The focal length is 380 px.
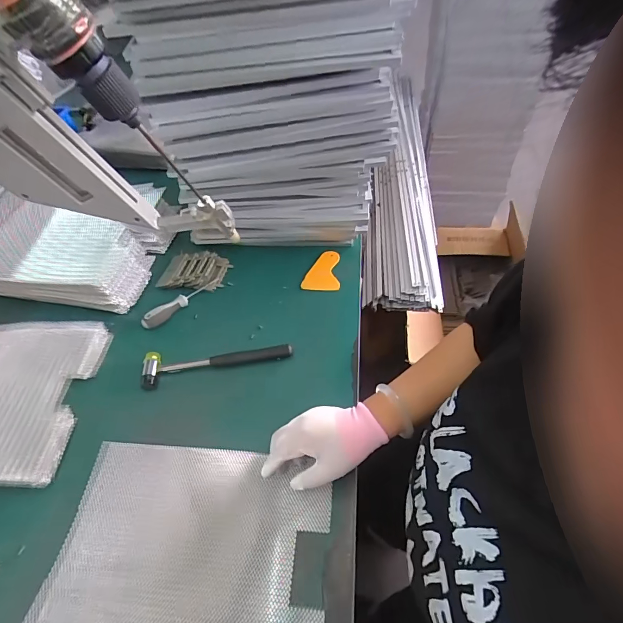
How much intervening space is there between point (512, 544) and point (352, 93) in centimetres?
54.0

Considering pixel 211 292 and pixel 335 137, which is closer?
pixel 335 137

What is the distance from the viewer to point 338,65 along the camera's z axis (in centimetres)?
47.7

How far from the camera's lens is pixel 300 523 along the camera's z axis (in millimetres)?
481

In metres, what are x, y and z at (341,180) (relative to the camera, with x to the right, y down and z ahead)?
(0.050, -0.222, 0.643)

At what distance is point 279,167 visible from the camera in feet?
2.022

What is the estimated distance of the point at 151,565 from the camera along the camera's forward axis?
47.5cm

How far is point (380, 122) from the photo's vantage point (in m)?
0.569

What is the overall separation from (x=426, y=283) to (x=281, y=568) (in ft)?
2.002

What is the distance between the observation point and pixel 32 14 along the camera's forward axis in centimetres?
18.2

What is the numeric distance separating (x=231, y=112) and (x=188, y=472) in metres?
0.507

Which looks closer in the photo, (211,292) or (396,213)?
(211,292)

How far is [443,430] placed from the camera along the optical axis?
12.94 inches

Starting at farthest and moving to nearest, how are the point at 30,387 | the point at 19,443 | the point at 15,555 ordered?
the point at 30,387
the point at 19,443
the point at 15,555

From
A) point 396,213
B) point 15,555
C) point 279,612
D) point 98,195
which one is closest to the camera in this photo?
point 98,195

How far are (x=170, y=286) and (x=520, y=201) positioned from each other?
103.0 centimetres

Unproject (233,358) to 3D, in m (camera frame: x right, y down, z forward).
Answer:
(-0.128, 0.077, 0.626)

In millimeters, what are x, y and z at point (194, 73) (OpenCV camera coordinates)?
(-152, -309, 495)

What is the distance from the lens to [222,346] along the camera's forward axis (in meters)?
0.642

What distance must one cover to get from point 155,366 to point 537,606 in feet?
1.833

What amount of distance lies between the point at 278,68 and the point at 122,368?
1.693 feet

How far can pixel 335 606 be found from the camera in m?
0.429

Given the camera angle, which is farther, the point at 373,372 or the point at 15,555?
the point at 373,372
